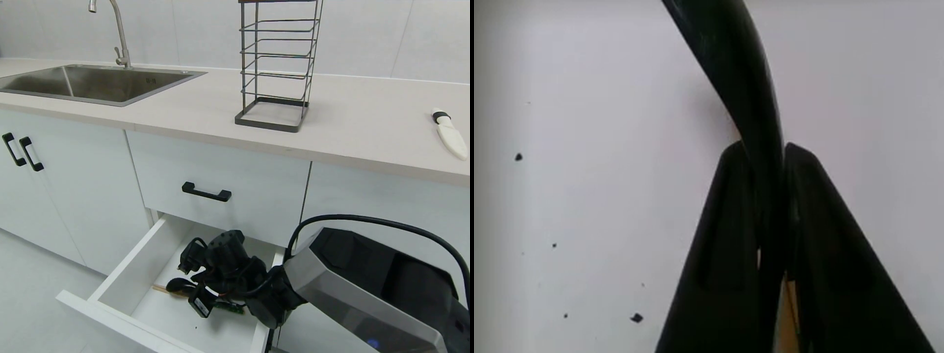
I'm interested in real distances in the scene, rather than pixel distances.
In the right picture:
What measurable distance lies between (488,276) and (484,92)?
0.076m

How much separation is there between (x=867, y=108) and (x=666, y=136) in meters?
0.078

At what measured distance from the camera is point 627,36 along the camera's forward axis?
185 millimetres

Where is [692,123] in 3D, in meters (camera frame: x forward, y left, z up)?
(0.174, 0.006, 0.020)

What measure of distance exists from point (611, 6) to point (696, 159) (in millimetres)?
76

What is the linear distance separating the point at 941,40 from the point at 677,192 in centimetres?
11.9

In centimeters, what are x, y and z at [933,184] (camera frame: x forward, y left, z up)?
(15.9, -8.2, -0.3)

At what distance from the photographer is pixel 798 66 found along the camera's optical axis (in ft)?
0.567

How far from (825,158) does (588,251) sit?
0.314 feet

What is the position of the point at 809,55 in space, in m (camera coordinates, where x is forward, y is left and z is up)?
(0.173, -0.040, 0.047)

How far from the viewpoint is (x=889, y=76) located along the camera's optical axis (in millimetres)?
168

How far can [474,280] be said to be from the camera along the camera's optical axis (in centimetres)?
17.8

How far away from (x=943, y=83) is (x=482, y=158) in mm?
185

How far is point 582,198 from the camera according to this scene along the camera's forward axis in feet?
0.580

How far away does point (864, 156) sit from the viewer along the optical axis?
0.163 metres

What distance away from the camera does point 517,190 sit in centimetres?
18.3

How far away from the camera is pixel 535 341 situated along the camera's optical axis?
0.555 ft

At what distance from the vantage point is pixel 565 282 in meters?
0.172
